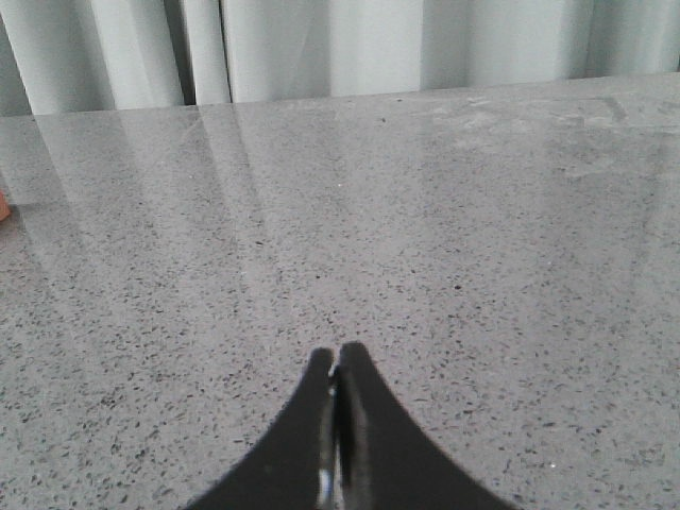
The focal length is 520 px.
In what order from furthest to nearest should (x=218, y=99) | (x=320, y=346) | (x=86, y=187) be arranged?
(x=218, y=99)
(x=86, y=187)
(x=320, y=346)

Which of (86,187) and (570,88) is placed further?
(570,88)

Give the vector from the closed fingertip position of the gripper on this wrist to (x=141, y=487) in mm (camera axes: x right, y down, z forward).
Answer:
(-69, 51, 63)

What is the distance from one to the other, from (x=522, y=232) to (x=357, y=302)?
0.117 metres

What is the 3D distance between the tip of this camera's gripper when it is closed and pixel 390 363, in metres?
0.109

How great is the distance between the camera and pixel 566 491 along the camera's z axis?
0.166m

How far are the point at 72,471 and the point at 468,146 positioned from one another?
373 millimetres

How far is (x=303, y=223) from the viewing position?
13.57 inches

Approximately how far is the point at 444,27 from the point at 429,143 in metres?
0.215

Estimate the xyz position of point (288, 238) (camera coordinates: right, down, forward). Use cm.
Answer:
(-3.0, -0.3, 32.8)

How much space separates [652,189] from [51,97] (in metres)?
0.660

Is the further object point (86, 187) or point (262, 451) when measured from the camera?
point (86, 187)

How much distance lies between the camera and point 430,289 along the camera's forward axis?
0.268 m

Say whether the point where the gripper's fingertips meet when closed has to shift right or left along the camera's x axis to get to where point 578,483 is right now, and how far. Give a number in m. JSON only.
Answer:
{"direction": "right", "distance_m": 0.074}

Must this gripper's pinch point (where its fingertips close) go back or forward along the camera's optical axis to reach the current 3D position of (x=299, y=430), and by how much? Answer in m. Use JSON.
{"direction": "back", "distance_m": 0.037}

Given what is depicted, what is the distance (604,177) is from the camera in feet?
1.214

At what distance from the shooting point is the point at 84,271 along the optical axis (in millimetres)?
312

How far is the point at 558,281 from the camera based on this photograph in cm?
26.5

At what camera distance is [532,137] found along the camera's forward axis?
0.457 meters

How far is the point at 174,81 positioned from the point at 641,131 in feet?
1.668

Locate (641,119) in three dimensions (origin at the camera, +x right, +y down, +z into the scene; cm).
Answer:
(27.3, -11.0, 47.4)

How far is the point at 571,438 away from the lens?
18.3 centimetres

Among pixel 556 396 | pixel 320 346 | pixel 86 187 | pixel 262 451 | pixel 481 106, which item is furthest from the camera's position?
pixel 481 106

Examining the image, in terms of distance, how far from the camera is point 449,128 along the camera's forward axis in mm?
498

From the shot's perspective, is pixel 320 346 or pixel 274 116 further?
pixel 274 116

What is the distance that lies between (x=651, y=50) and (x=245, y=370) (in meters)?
0.612

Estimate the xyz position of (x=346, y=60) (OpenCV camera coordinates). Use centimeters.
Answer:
(1.2, -21.6, 62.1)
